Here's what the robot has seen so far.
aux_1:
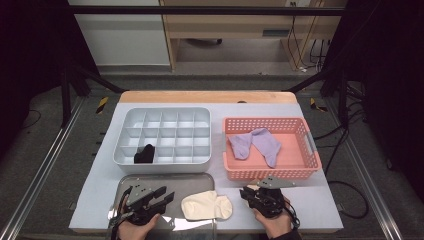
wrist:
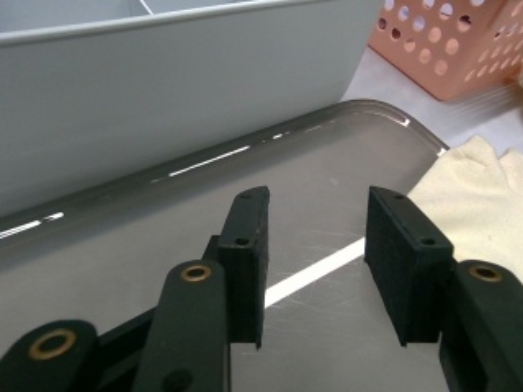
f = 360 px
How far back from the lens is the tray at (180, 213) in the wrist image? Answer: approximately 16.4cm
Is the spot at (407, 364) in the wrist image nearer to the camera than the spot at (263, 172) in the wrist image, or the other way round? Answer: the spot at (407, 364) in the wrist image
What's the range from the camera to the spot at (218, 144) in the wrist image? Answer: approximately 18.6cm
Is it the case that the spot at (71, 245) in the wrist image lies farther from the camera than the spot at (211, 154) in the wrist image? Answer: no
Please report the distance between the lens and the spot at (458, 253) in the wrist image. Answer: approximately 15.7cm
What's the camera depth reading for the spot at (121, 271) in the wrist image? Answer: approximately 14.4cm
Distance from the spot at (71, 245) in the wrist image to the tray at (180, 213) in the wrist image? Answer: approximately 4.5cm
